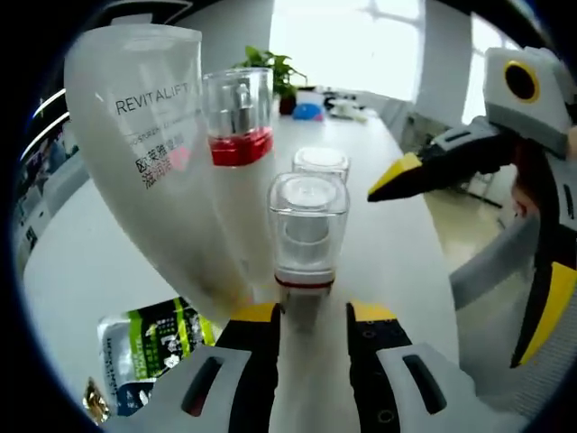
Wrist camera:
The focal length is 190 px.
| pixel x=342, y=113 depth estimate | 85 centimeters |
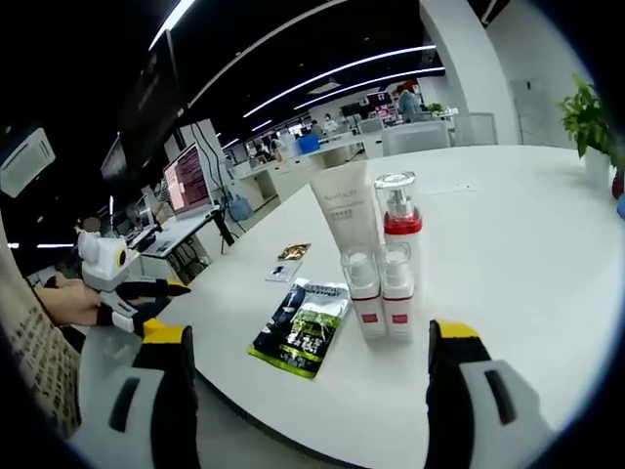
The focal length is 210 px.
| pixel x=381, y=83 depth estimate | 411 centimeters |
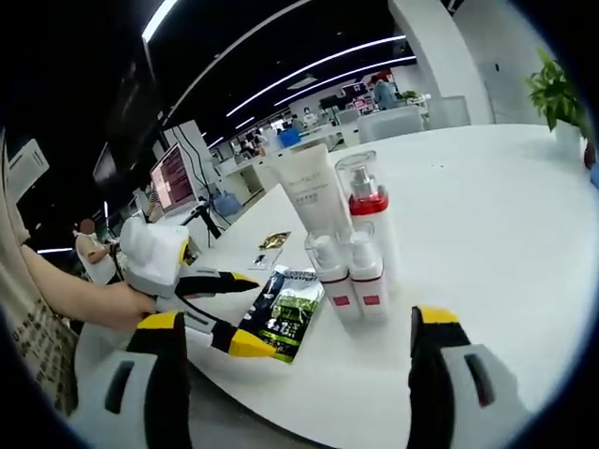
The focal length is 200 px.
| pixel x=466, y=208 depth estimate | 25 centimeters |
